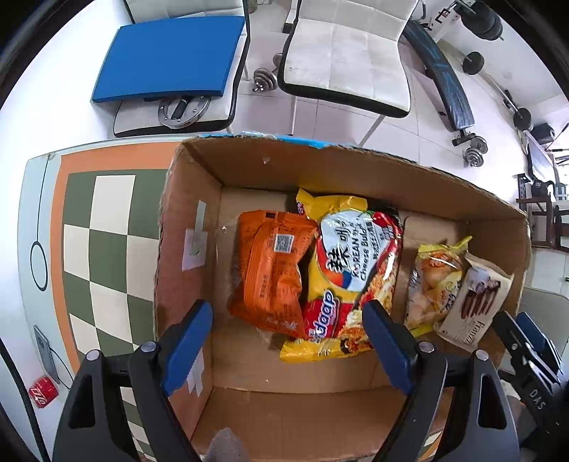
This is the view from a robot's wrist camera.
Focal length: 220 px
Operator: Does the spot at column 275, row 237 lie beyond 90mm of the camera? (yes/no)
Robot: Yes
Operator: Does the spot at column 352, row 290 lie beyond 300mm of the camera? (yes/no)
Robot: No
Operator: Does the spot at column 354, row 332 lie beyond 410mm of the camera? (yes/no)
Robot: No
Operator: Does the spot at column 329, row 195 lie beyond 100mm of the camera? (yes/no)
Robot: Yes
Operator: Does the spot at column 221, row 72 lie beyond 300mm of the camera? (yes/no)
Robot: Yes
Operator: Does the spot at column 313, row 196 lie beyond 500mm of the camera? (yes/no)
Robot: No
